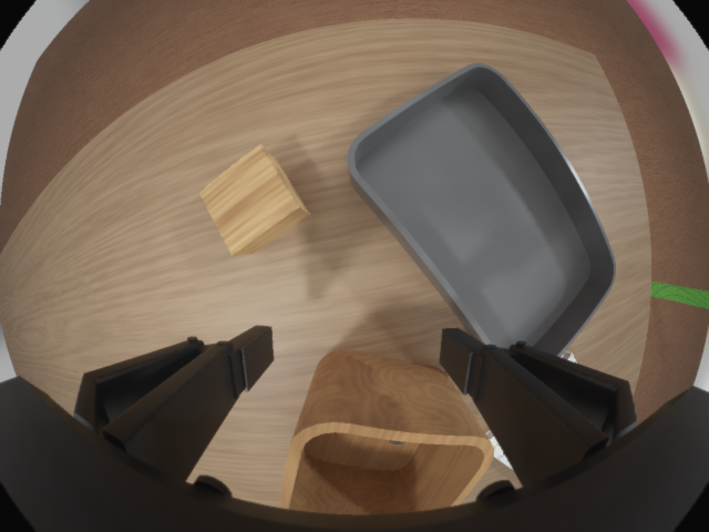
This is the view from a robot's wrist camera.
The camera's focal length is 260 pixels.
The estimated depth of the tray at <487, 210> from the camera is 16.7 cm.
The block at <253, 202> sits 13.7 cm from the camera.
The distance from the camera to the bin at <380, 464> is 18.5 cm.
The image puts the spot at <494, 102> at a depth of 15.5 cm.
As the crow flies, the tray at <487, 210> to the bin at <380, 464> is 23.4 cm.
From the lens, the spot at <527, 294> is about 17.1 cm away.
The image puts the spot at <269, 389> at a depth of 18.3 cm.
